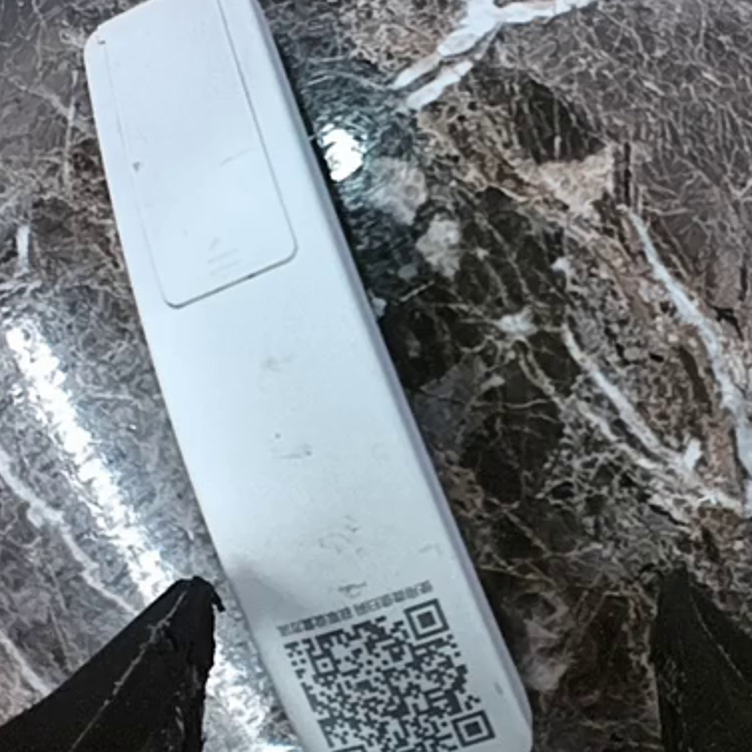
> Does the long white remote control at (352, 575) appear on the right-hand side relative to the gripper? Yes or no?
No.
